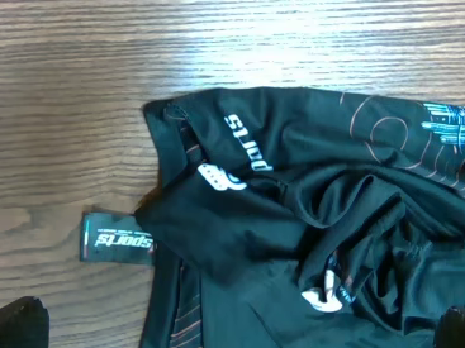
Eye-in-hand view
1. Measured side to side, is the small dark tag larger than 0.94 in?
Yes.
2. How far into the scene is the small dark tag, counting from the camera?
Roughly 9.6 in.
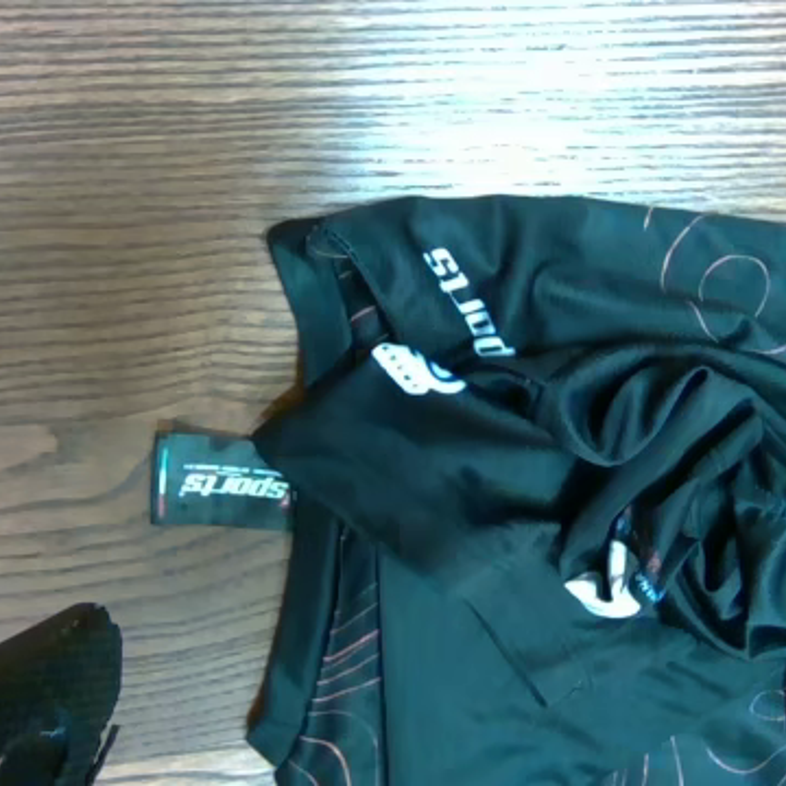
3. How far into the scene is the cloth located at (671, 433), counting from the camera?
Roughly 8.7 in.
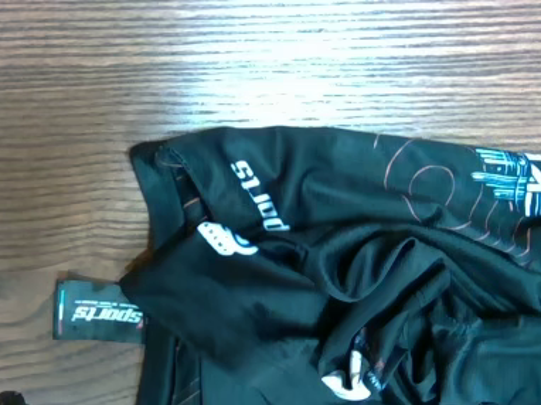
4. How far into the scene is the black jersey, counting from the camera?
Roughly 8.7 in.
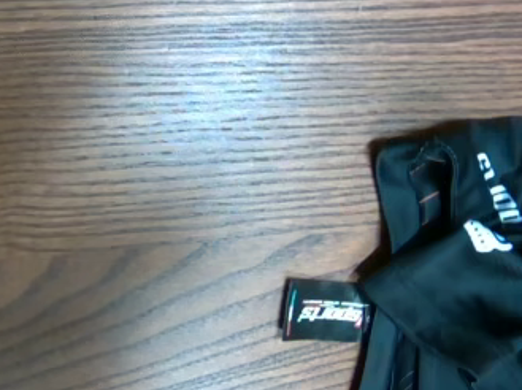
5. How far into the scene is the small dark tag, counting from the camera?
Roughly 9.7 in.
